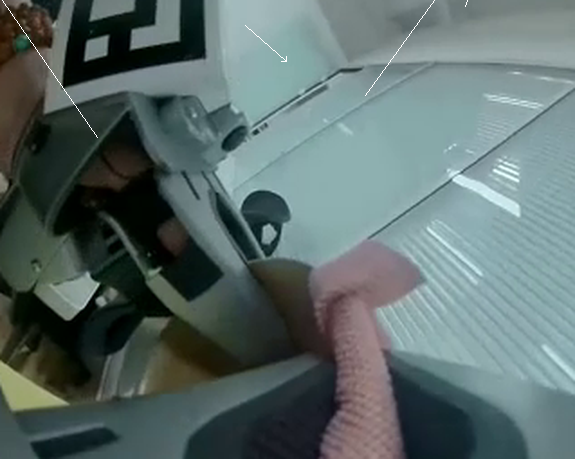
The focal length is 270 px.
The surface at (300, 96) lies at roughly 2.88 m from the camera.
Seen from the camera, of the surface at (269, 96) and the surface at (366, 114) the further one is the surface at (269, 96).
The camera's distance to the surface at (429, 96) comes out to 1.07 m.
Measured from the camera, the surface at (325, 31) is 2.67 m away.
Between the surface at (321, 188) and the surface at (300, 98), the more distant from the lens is the surface at (300, 98).
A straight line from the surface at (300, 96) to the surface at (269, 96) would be 0.40 m long.
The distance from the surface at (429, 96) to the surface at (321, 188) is 0.71 m.
